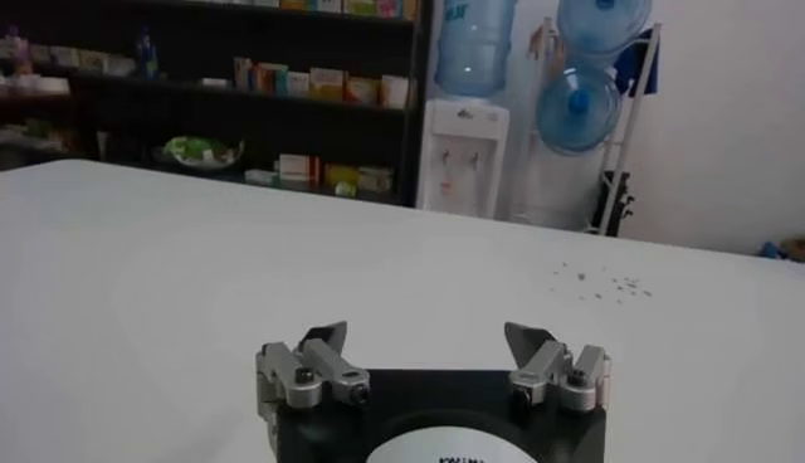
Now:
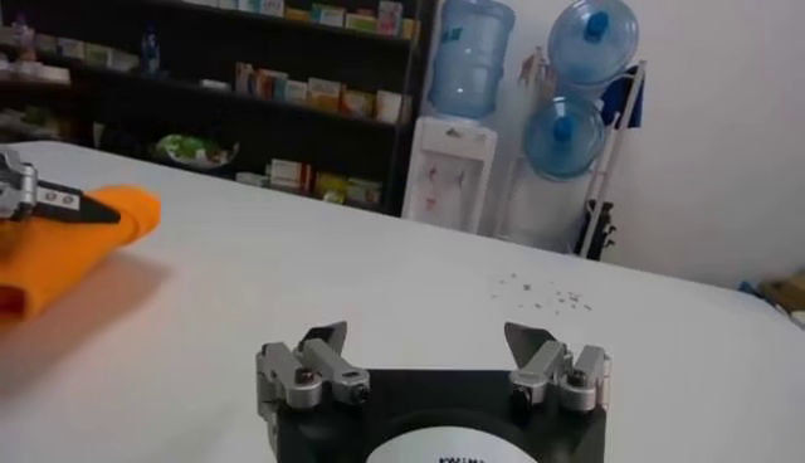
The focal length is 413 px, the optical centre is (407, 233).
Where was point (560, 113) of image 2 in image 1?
[573, 86]
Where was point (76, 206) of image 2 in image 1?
moved
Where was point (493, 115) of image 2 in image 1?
[503, 92]
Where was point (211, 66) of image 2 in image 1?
[211, 63]
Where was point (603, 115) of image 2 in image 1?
[617, 83]
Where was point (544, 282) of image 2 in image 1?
[596, 269]
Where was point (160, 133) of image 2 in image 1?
[165, 137]
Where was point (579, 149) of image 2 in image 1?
[594, 120]
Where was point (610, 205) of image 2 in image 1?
[627, 175]
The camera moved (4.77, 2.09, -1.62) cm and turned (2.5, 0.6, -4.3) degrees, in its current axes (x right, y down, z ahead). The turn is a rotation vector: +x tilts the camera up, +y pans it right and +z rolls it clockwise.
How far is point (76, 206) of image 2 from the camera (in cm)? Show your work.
In image 1: it moved, so can't triangulate
Depth ≈ 25.7 cm
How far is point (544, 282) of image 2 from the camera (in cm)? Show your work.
In image 1: (596, 269)
Lens distortion: small
Corrected for the turn = (596, 269) rotated by (-2.5, -0.6, 4.3) degrees = (588, 301)
Shift in x = 588 - 544 = 44 px
Pixels from centre = 588 - 407 = 181 px
Depth = (focal length * move right - pixels from centre * move ahead) / shift = (413 * 4.77 - 181 * (-1.62)) / 44 = (1970.01 - (-293.22)) / 44 = 2263.23 / 44 = 51.4 cm
